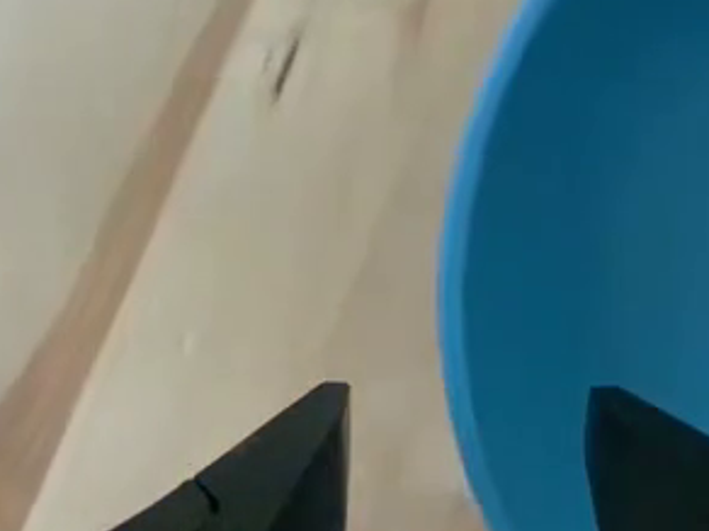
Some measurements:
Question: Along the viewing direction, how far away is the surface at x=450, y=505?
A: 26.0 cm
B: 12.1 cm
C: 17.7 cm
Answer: C

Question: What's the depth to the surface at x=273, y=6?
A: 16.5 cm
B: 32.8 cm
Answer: A

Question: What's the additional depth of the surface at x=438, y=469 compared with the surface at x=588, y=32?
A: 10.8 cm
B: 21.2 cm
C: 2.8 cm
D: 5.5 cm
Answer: D

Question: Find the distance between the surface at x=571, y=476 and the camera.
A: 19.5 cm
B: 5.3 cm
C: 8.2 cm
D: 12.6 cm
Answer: D

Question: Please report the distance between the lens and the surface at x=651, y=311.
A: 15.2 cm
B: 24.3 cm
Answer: A

